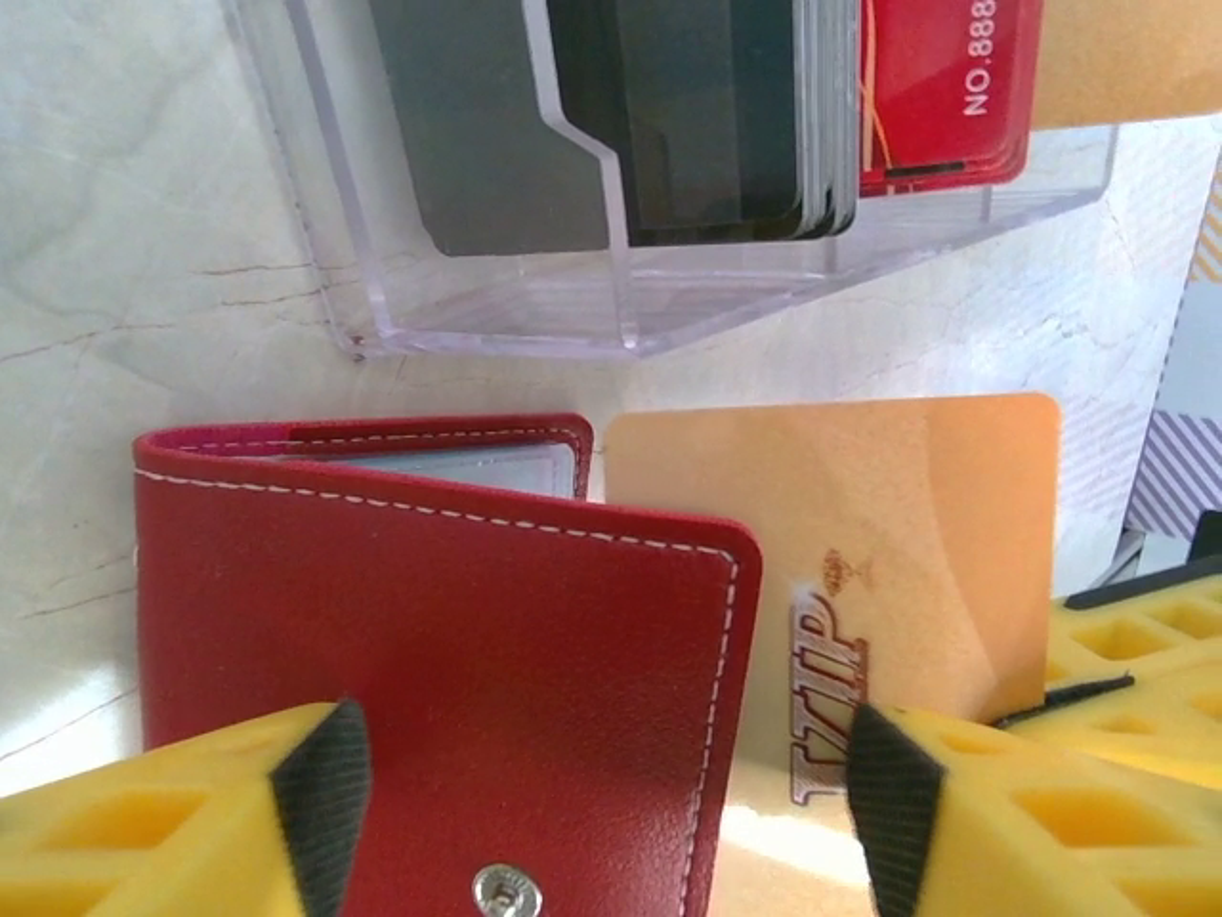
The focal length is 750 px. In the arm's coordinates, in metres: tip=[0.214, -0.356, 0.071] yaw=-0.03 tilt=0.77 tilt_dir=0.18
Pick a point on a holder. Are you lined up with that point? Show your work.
Holder: at (440, 650)
Where the gripper would land if it went straight down: (606, 744)
Offset right in the image ~ -0.015 m
Offset up in the image ~ 0.016 m
Image right, in the arm's axes = (cos(yaw), sin(yaw)) = (cos(-0.03), sin(-0.03)) = (1.000, -0.030)
Image up, in the arm's axes = (-sin(yaw), cos(yaw)) = (0.030, 1.000)
Move = offset right * image right + offset up * image up = -0.015 * (1.000, -0.030) + 0.016 * (0.030, 1.000) = (-0.015, 0.016) m
Target = tip + move = (0.214, -0.356) + (-0.015, 0.016) = (0.199, -0.340) m
Distance to move = sqrt((-0.015)**2 + 0.016**2) = 0.022 m
Lined up (within 0.02 m)? 0.022 >= 0.02, so no
